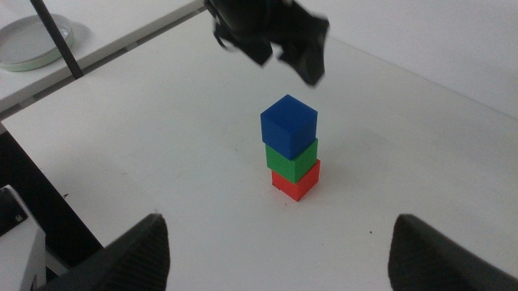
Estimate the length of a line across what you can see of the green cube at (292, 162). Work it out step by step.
Physical size: about 6.7 cm
Opposite edges: (267, 165), (315, 160)
Size in pixels = sqrt((315 - 267)^2 + (165 - 160)^2) = 48 px
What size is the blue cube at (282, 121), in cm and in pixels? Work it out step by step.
Physical size: about 7.1 cm
Opposite edges: (265, 110), (311, 141)
Size in pixels = sqrt((311 - 265)^2 + (141 - 110)^2) = 55 px
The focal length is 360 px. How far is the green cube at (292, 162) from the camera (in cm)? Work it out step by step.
Depth = focal length * physical size / size in pixels = 360 * 6.7 / 48 = 50.2 cm
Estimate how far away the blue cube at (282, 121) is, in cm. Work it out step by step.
Depth = focal length * physical size / size in pixels = 360 * 7.1 / 55 = 46.5 cm
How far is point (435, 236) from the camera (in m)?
0.099
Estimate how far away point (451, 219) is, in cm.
50.4
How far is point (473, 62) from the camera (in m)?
0.609
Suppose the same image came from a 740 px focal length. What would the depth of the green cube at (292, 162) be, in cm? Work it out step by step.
Depth = focal length * physical size / size in pixels = 740 * 6.7 / 48 = 103.3 cm
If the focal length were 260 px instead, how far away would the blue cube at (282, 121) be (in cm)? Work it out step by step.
Depth = focal length * physical size / size in pixels = 260 * 7.1 / 55 = 33.6 cm
